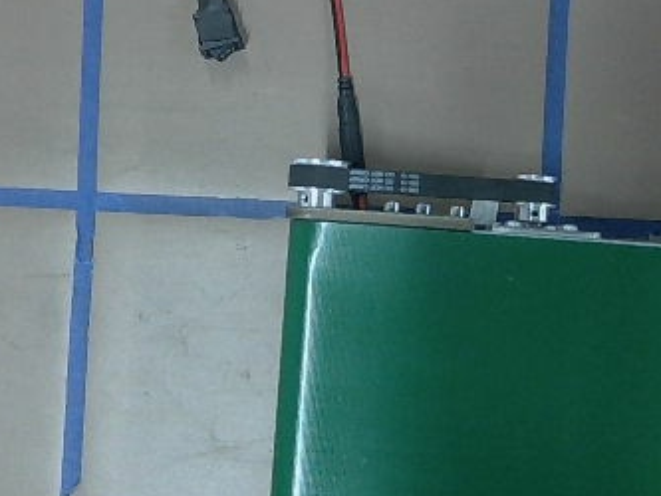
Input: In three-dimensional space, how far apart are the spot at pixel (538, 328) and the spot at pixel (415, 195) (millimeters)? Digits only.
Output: 82
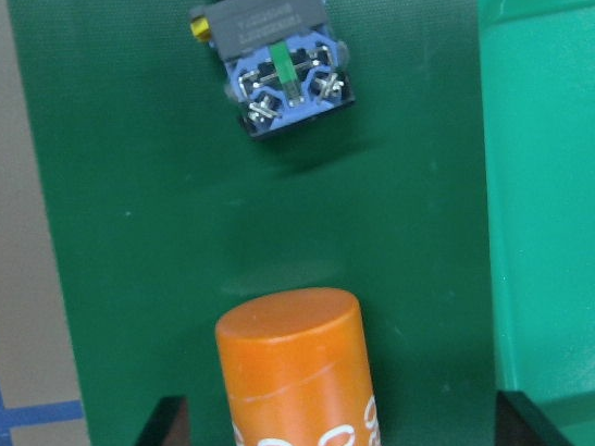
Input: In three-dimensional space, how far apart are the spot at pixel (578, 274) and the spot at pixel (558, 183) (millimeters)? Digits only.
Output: 48
